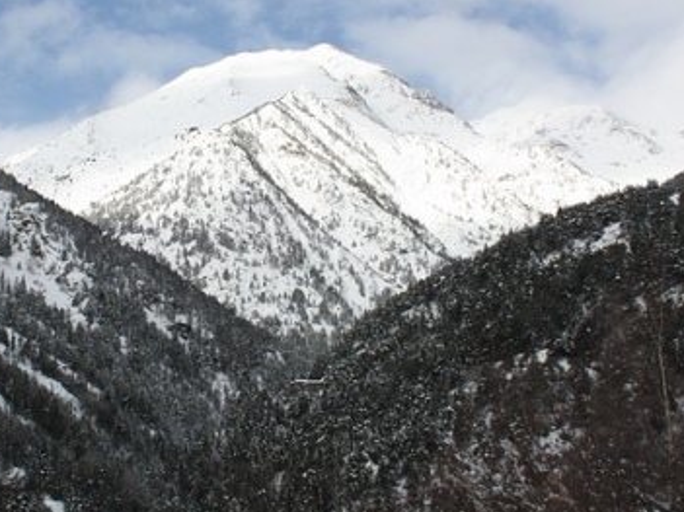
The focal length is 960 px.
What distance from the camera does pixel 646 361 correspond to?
3156 cm

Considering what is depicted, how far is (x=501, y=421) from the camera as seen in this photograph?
1473 inches

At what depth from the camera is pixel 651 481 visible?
21251 mm

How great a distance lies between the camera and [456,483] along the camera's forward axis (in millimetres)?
20391

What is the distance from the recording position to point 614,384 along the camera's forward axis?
1928 inches

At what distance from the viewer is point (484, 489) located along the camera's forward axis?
19972mm

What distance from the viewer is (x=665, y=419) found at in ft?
83.1

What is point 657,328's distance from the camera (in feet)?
95.8

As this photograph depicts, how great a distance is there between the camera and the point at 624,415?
26866 mm
